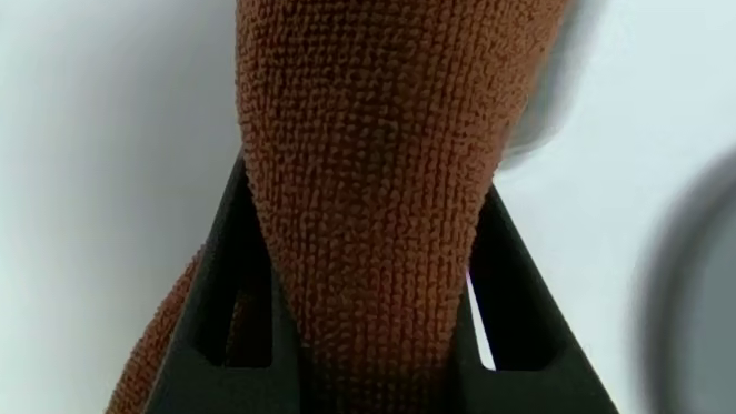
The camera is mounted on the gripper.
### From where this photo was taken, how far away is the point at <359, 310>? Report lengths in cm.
roughly 9.2 centimeters

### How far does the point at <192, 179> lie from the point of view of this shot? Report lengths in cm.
roughly 35.5 centimeters

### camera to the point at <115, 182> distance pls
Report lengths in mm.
roughly 352 millimeters

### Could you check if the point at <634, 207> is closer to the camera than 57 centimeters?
yes

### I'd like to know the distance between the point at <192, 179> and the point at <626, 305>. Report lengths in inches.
roughly 8.3 inches

